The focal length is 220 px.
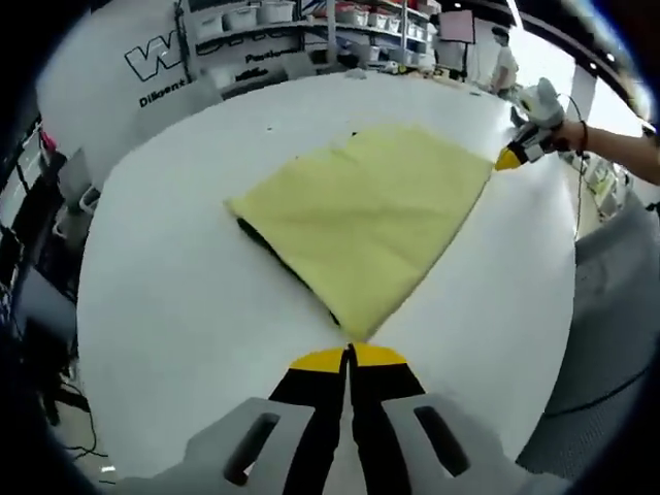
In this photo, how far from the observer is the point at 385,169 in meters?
0.270

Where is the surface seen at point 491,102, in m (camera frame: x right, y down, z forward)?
(0.905, -0.838, 0.809)

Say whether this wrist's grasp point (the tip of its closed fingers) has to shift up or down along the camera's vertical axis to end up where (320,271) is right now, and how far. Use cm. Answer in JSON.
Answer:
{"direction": "up", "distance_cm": 3.1}

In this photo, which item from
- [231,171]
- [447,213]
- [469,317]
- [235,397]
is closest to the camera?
[235,397]

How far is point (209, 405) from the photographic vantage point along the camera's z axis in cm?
11.3

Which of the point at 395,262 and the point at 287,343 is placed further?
the point at 395,262

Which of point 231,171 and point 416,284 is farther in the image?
point 231,171

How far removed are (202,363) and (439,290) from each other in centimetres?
20.8

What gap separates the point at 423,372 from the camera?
13.1 cm

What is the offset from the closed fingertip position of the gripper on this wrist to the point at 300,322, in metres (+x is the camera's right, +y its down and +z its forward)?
(-0.024, 0.007, 0.035)

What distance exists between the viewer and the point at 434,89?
0.750 meters

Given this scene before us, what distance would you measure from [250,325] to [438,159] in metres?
0.333

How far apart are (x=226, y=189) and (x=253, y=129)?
8.73 inches

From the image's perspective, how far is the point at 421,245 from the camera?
19.9cm

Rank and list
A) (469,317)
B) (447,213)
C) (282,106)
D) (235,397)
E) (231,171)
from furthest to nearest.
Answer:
(282,106)
(231,171)
(447,213)
(469,317)
(235,397)

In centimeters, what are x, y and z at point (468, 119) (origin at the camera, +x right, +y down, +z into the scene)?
(39.8, -38.2, 47.9)

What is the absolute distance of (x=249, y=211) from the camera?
0.225 meters

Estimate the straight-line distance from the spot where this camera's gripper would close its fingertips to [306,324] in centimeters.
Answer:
4.0

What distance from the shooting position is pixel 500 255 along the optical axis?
19.1 centimetres

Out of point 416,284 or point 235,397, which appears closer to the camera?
point 235,397

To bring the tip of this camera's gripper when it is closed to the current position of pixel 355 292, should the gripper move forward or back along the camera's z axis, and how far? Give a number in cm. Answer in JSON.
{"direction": "forward", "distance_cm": 4.6}

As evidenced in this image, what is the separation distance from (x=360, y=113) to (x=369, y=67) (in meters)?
2.518

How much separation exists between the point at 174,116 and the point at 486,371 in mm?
1231

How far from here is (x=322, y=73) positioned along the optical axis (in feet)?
6.180

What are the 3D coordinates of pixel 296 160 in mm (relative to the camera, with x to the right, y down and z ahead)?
(-55, -124, 292)

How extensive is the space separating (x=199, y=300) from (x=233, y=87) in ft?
6.753

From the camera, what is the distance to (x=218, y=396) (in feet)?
0.390
